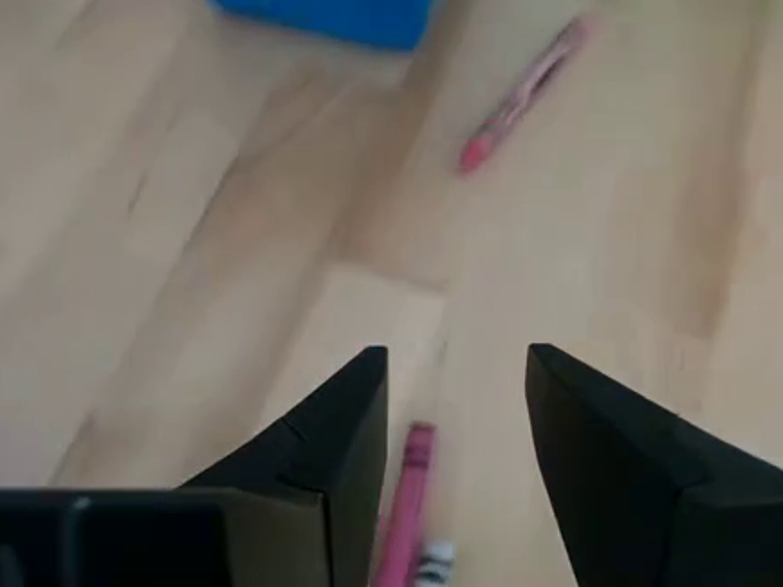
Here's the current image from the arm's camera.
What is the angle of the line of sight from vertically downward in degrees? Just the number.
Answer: 20
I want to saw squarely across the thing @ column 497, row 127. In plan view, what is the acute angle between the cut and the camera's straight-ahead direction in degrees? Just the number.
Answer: 53
